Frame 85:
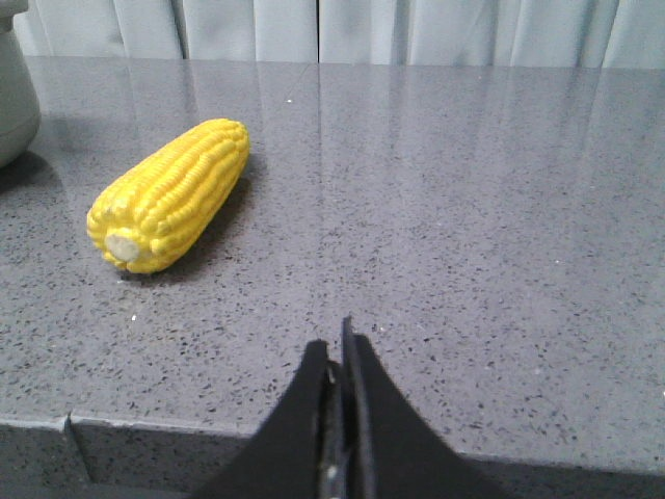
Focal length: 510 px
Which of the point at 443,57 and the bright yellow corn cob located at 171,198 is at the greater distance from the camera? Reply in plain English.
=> The point at 443,57, by depth.
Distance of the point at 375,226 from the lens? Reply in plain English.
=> It's roughly 31.9 centimetres from the lens.
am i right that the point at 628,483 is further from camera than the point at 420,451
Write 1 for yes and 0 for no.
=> 1
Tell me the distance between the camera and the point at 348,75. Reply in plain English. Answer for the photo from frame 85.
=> 67.8 centimetres.
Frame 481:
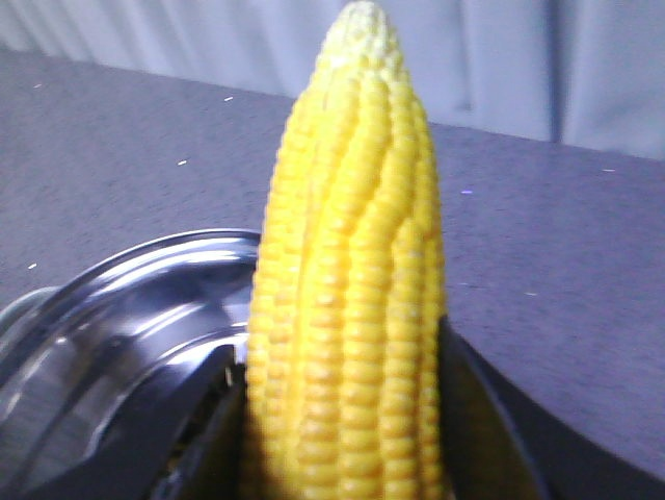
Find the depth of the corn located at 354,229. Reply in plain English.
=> About 9.7 centimetres from the camera.
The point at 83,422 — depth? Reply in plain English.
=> That's 31.2 centimetres.
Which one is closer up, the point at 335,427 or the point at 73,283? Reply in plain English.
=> Closer: the point at 335,427
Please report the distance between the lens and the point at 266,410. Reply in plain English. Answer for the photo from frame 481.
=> 9.2 centimetres, roughly.
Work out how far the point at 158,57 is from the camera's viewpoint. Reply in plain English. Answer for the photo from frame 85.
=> 76.1 centimetres, roughly.
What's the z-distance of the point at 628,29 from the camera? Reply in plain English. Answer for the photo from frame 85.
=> That's 68.1 centimetres.
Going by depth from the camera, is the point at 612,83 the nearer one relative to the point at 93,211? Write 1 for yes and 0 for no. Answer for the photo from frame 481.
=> 1
